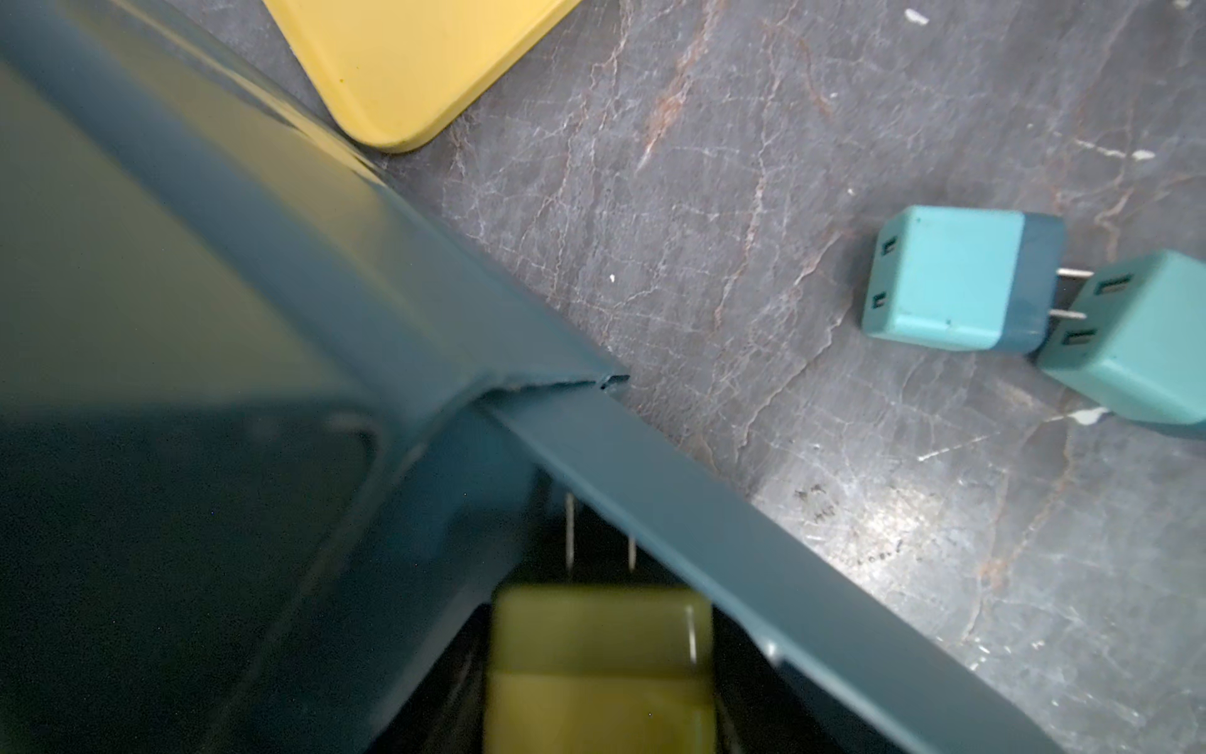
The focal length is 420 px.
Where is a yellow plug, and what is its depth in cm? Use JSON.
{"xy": [600, 647], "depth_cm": 7.5}
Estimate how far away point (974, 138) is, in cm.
15.6
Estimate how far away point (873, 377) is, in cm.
16.4
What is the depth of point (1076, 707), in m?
0.155
